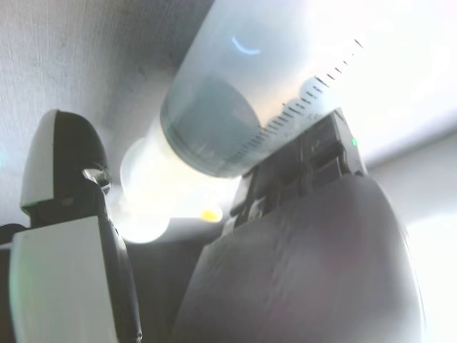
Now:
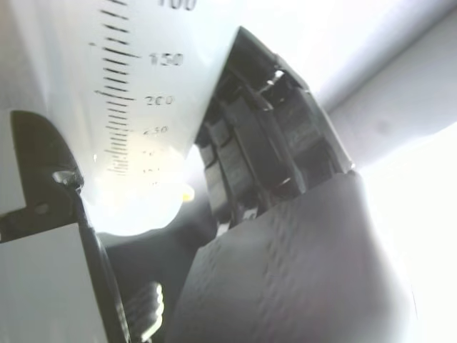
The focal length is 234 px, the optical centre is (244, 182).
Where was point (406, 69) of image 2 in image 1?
[443, 153]
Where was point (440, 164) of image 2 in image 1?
out of view
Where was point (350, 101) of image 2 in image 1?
[386, 167]
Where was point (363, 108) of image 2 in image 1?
[397, 176]
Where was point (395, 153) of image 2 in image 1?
[422, 224]
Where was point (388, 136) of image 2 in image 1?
[418, 207]
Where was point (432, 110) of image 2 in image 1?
out of view
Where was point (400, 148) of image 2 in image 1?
[428, 220]
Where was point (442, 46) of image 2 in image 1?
out of view
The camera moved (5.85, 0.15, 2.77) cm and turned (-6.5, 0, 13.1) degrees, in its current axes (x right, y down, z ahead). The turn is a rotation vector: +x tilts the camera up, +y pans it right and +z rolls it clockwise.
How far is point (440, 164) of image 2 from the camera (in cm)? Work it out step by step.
Same point in image 1: out of view, so can't triangulate
Depth by eye ~ 27.0 cm
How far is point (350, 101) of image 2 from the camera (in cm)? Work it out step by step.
Same point in image 1: (386, 167)
Lens distortion: small
Corrected for the turn = (386, 167) rotated by (6.5, 0, -13.1) degrees = (379, 108)
Shift in x = 379 - 350 = 29 px
Pixels from centre = 379 - 244 = 135 px
Depth = (focal length * move right - pixels from centre * move ahead) / shift = (234 * 5.85 - 135 * 2.77) / 29 = (1368.9 - 373.95) / 29 = 994.95 / 29 = 34.3 cm
